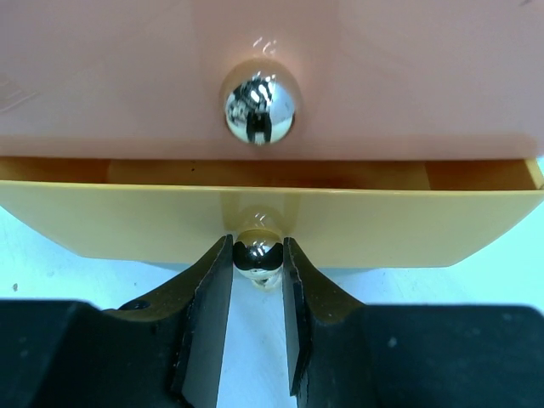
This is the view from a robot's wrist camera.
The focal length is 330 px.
State how much farther from the camera the spot at pixel (x=133, y=233) is than the spot at pixel (x=309, y=266). Use m. Answer: 0.041m, approximately.
Along the viewing direction, how far away is the spot at pixel (x=210, y=201)? Use m. Answer: 0.123m or so.
What's the spatial distance between the spot at pixel (x=53, y=36) and the spot at pixel (x=309, y=266)? Use m. Answer: Around 0.092m.
